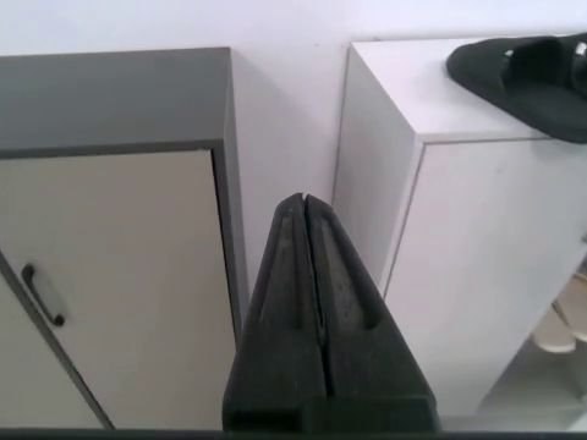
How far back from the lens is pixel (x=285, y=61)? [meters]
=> The camera is 0.573 m from pixel (x=285, y=61).
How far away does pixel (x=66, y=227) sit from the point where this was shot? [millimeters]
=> Around 388 mm.
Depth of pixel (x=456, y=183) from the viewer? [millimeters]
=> Its depth is about 397 mm.
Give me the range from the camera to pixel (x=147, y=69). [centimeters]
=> It's about 48.2 cm away.
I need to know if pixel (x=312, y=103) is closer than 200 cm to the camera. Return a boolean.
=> True
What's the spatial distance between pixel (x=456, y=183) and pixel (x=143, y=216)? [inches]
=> Best guess: 11.9 in.
